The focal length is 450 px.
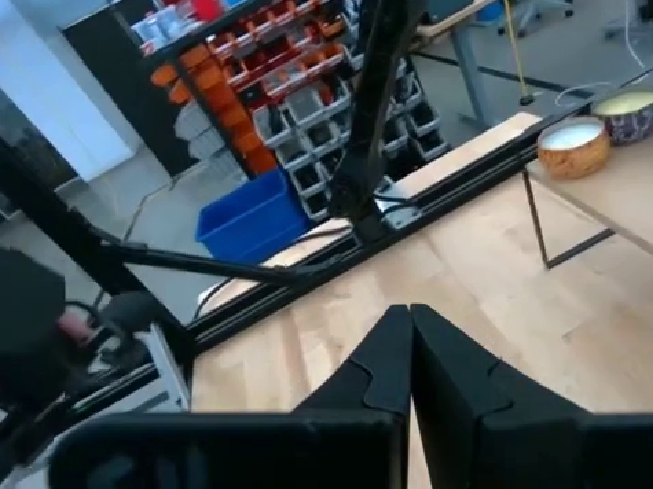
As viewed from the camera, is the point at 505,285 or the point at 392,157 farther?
the point at 392,157

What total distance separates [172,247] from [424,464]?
9.888 feet

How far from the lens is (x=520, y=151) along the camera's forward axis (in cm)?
72.3

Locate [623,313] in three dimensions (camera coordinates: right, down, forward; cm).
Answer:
(30.7, 7.2, 43.2)

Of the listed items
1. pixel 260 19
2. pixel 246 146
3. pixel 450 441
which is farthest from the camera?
pixel 246 146

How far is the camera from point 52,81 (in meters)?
4.440

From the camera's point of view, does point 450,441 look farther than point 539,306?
No

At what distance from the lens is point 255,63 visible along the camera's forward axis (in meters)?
2.182

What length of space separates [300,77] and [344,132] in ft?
1.111

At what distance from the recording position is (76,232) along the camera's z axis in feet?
2.009

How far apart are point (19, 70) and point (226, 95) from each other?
3177 millimetres

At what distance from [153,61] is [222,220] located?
890 mm

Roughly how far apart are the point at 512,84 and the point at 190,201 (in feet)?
8.772

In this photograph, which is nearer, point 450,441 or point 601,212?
point 450,441

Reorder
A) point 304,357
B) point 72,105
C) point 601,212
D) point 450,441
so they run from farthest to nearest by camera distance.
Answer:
1. point 72,105
2. point 304,357
3. point 601,212
4. point 450,441

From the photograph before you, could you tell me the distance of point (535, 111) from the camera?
8.333ft

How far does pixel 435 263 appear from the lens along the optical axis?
63.9 centimetres

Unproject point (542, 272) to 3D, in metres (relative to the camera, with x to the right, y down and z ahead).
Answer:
(0.267, 0.035, 0.527)

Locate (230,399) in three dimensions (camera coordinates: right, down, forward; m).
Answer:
(-0.132, 0.214, 0.627)

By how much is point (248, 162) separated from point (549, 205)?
7.328 ft

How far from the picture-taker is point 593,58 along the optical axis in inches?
105.51

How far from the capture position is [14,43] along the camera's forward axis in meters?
4.282

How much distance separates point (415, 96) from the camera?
88.67 inches
